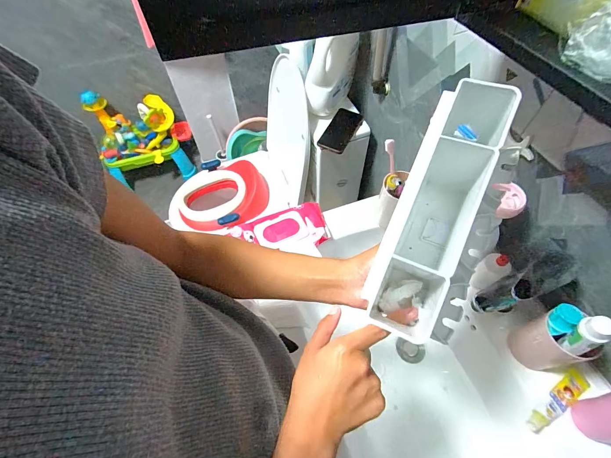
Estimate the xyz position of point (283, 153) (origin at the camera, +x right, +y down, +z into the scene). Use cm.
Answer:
(-8.7, -29.8, 117.3)

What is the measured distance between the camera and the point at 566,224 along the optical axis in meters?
0.442

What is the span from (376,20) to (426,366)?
23.54 inches

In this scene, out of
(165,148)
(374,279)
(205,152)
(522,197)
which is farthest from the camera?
(205,152)

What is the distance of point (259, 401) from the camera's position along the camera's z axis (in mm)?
288

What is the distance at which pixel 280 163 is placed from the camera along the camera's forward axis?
1.189 meters

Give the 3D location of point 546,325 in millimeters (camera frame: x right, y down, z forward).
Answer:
(340, 136, 423)

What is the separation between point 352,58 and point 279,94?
322 mm

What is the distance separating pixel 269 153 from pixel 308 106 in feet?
1.392

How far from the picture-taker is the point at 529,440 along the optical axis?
1.585ft

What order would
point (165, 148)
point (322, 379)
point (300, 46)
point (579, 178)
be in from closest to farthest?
point (322, 379) → point (579, 178) → point (300, 46) → point (165, 148)

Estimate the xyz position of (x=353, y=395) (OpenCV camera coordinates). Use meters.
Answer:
(0.045, 0.157, 0.283)

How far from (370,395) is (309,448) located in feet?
0.235

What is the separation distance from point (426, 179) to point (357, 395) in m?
0.246

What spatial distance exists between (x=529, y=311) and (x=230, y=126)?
4.854ft

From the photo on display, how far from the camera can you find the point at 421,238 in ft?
1.150

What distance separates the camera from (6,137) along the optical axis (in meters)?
0.153

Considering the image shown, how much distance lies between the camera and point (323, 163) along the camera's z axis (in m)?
0.902

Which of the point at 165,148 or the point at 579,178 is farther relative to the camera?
the point at 165,148

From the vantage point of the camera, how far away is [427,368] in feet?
1.972

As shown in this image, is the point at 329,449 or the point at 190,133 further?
the point at 190,133

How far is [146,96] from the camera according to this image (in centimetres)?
145.5

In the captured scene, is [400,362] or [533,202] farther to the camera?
[400,362]
